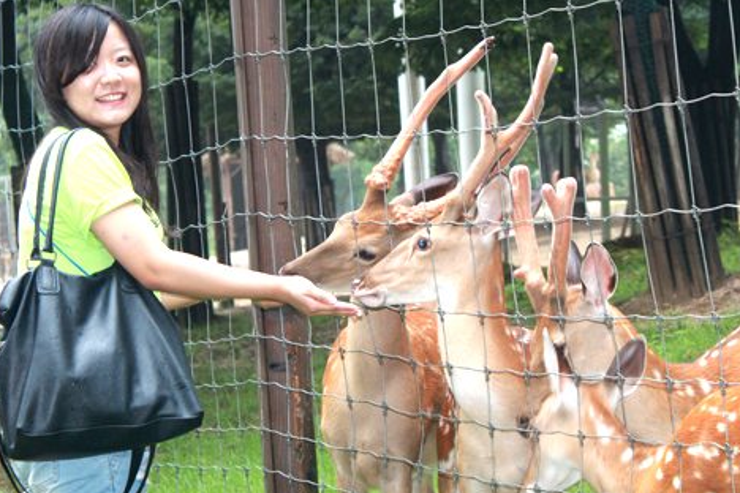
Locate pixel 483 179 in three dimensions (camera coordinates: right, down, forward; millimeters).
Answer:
(350, -207, 3254)

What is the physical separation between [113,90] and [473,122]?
11957 mm

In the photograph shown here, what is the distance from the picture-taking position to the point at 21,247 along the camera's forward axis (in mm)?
2379

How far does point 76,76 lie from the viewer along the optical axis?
2426mm

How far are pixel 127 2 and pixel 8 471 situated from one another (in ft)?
34.1

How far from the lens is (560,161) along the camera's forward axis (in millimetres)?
18420

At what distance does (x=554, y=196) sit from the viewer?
3259 mm

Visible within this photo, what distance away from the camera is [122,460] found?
93.2 inches

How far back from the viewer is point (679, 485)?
2701 millimetres

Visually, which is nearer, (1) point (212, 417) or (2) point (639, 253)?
(1) point (212, 417)

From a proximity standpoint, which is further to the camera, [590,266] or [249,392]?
[249,392]

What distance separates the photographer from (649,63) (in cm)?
855

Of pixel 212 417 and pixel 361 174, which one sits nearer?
pixel 212 417

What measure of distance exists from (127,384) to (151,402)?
0.06 meters

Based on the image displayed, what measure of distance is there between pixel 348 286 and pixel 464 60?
2.85ft

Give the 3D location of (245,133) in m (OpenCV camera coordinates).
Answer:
(-0.37, -0.34, 3.15)

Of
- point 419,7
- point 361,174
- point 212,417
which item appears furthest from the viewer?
point 361,174

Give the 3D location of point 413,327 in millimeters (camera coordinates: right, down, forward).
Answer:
(168, 314, 4045)

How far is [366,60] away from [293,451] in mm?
12663

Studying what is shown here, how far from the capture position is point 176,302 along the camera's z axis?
9.11 feet

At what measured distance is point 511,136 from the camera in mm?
3247

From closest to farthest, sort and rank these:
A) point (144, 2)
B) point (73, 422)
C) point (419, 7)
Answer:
point (73, 422) → point (419, 7) → point (144, 2)

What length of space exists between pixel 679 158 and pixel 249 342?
4.83 meters
